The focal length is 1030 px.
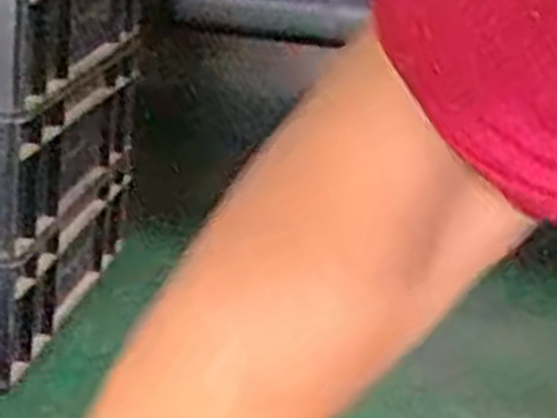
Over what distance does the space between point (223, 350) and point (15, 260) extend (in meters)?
0.511

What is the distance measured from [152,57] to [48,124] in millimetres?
250

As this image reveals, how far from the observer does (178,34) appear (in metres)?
1.059

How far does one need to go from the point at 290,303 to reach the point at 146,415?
0.055m

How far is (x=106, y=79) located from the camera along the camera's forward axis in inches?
37.16

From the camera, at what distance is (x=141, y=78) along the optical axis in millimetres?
1002

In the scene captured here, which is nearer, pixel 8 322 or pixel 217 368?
pixel 217 368

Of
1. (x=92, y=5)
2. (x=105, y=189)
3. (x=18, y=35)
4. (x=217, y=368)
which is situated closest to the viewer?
(x=217, y=368)

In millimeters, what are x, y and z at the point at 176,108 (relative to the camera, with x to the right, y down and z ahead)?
(-107, -104, 1076)

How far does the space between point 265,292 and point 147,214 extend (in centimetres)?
81.0

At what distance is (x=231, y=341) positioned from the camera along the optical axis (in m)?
0.277

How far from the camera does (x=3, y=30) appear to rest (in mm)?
736

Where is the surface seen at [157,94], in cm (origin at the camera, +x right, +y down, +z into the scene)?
(-12.2, -11.5, 103.4)

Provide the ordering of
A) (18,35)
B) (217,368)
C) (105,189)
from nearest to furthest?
(217,368) < (18,35) < (105,189)

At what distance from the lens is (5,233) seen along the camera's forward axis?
74.2cm

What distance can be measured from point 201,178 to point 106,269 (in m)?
0.170

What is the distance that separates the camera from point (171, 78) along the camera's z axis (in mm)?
1062

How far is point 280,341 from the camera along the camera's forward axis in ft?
0.897

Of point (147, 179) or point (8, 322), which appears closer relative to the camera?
point (8, 322)

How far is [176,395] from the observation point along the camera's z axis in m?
0.283

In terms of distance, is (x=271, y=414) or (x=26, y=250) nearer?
(x=271, y=414)

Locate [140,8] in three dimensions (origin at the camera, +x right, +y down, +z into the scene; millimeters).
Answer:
(-127, -183, 948)

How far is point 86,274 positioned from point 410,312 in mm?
749
